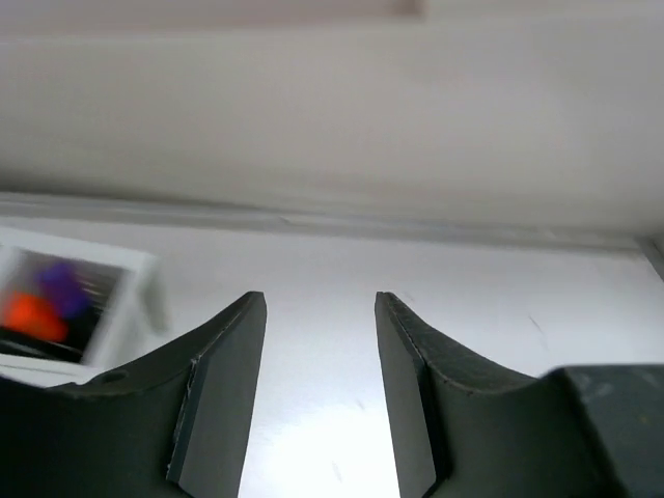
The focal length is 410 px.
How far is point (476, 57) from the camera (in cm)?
37.4
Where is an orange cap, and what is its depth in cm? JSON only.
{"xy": [31, 315], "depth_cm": 27.8}
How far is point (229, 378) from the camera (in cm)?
10.0
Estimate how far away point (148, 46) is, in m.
0.34
